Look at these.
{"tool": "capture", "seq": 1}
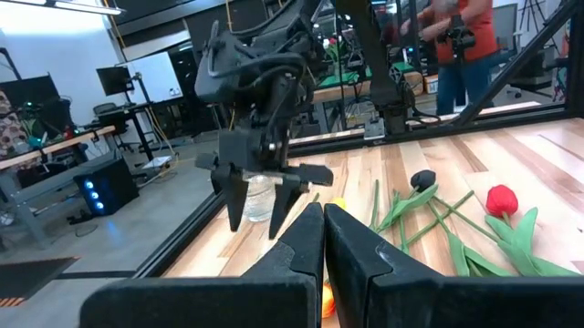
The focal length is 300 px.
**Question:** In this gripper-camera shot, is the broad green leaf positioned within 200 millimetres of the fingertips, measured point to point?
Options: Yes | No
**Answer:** No

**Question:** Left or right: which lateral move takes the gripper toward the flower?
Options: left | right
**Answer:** right

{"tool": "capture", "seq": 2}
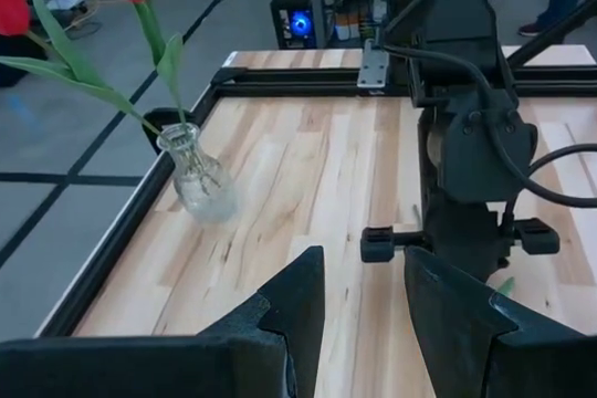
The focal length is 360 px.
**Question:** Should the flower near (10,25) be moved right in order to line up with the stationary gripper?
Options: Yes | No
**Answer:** Yes

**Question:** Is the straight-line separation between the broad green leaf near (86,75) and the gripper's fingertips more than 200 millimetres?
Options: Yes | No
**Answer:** Yes

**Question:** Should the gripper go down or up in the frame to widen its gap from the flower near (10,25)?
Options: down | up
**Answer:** down

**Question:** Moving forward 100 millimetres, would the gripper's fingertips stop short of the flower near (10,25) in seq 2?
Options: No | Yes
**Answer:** Yes

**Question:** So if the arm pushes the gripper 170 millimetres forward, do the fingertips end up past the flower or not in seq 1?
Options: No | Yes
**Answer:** No

